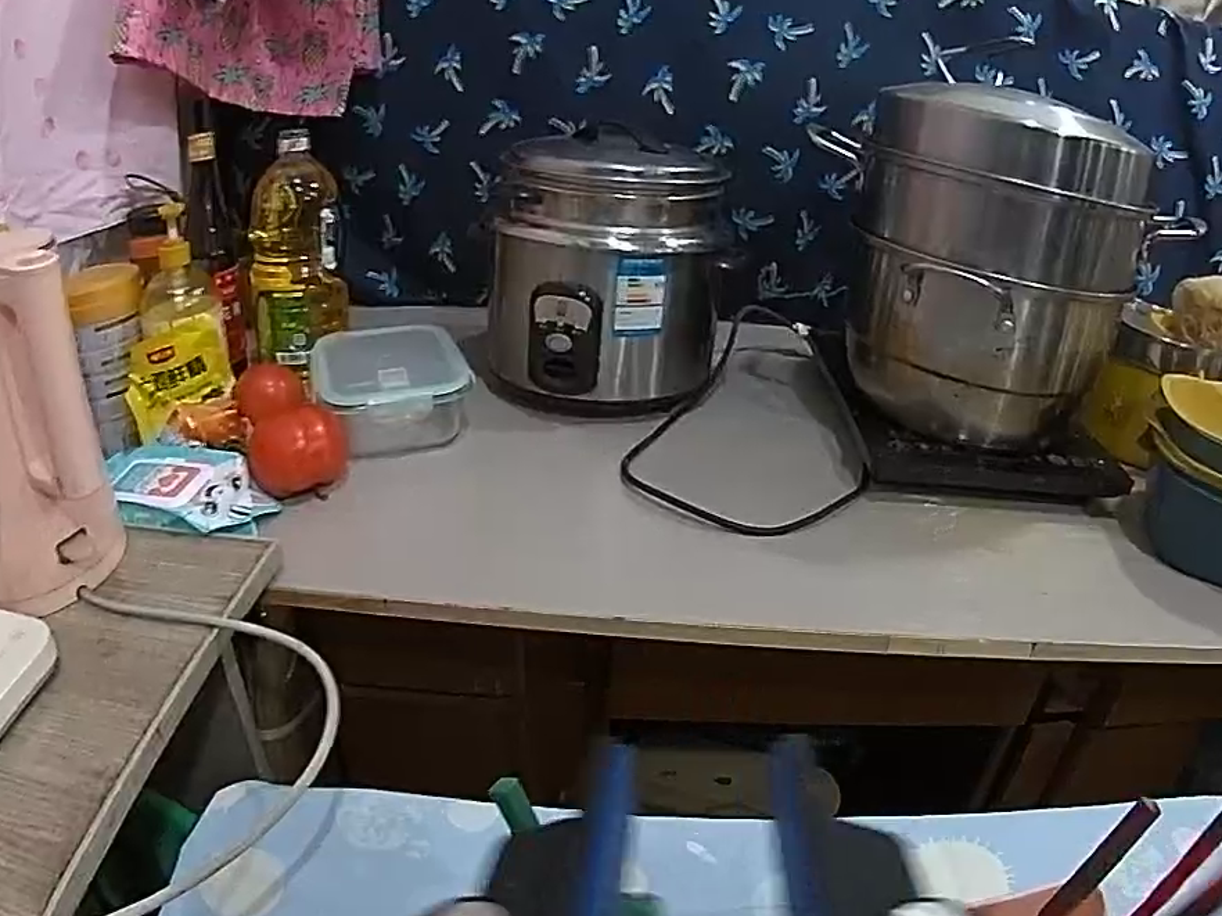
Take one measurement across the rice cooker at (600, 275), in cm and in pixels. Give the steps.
True size: about 22.0 cm
Edge pixels: (493, 266), (715, 286)
Apparent size = sqrt((715 - 493)^2 + (286 - 266)^2) = 223 px
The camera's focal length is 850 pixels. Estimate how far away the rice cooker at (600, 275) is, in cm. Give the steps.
Depth = focal length * true size / apparent size = 850 * 22.0 / 223 = 83.9 cm
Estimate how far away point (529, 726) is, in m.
0.798
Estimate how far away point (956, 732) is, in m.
0.947
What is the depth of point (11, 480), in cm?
41.3
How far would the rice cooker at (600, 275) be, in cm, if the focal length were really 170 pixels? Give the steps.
Depth = focal length * true size / apparent size = 170 * 22.0 / 223 = 16.8 cm
